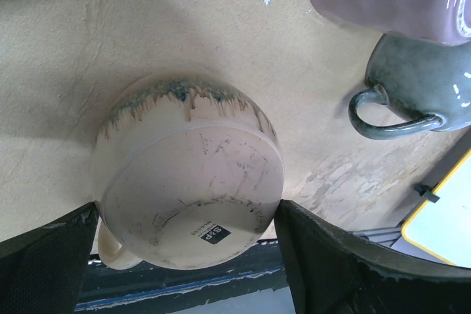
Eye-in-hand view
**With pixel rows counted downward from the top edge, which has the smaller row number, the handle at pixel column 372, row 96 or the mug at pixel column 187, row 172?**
the handle

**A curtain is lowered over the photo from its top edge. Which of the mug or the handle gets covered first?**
the handle

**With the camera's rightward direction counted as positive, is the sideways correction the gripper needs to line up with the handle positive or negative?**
positive

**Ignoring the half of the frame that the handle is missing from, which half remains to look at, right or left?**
right

